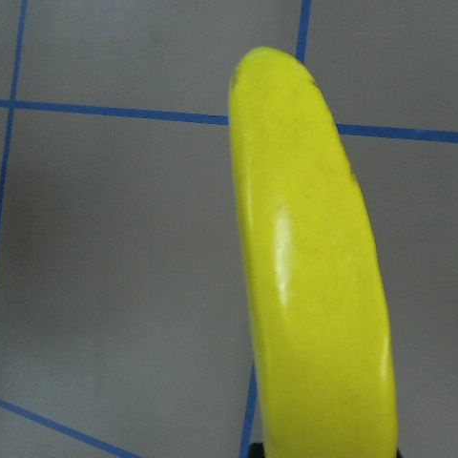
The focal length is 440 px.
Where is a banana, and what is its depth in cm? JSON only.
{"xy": [317, 302], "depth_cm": 12.0}
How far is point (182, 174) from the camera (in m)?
0.493
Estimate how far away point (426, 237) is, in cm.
40.2
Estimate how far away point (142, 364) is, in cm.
50.7
